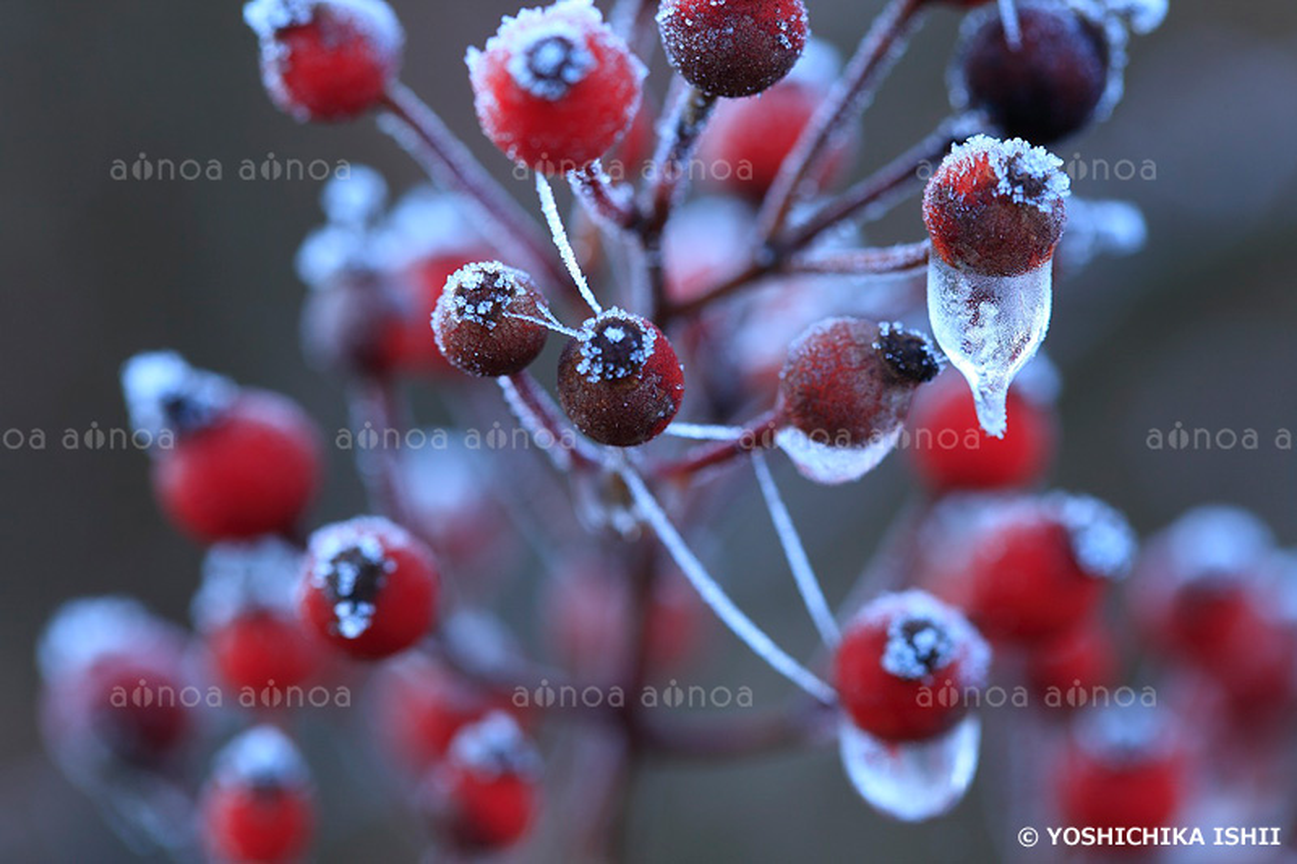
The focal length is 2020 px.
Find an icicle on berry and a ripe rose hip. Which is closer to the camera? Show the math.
Icicle on berry: pixel (994, 261), depth ≈ 9.4 cm
Ripe rose hip: pixel (222, 449), depth ≈ 12.9 cm
Depths: 9.4 < 12.9
Closer: icicle on berry
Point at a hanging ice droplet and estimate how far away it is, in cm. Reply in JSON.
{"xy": [911, 770], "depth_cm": 11.6}
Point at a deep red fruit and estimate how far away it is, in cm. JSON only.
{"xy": [853, 380], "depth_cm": 10.0}
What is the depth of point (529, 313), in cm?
9.6
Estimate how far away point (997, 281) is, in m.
0.10
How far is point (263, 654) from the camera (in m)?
0.14
